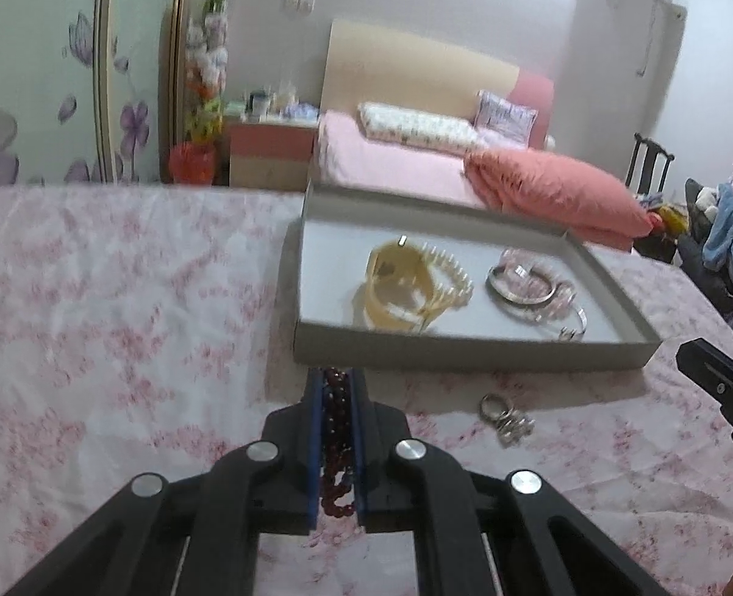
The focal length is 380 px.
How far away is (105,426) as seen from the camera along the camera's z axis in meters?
0.156

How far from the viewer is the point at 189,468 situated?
15.5 cm

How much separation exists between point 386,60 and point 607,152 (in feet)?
6.168

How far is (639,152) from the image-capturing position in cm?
195.4

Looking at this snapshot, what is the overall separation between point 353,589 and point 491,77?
2426mm

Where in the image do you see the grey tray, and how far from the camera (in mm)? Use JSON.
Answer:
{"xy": [459, 350], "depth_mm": 229}

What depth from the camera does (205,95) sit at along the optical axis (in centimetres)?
166.4

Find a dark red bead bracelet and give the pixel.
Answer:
[337, 438]

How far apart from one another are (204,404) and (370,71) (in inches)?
83.14

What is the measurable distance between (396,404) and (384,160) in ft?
4.712

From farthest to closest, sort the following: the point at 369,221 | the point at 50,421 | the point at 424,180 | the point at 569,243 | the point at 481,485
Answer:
the point at 424,180 > the point at 569,243 > the point at 369,221 > the point at 50,421 > the point at 481,485

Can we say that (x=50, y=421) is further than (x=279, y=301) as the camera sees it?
No

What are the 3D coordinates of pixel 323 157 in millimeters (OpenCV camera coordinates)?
(-177, -598, 1514)

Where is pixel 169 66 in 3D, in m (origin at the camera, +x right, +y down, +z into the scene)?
(-1.066, -1.288, 1.572)

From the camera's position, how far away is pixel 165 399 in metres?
0.182

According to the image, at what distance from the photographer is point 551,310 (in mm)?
321

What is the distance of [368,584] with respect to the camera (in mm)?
131

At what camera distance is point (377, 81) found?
1.868 metres

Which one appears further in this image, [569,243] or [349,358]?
[569,243]
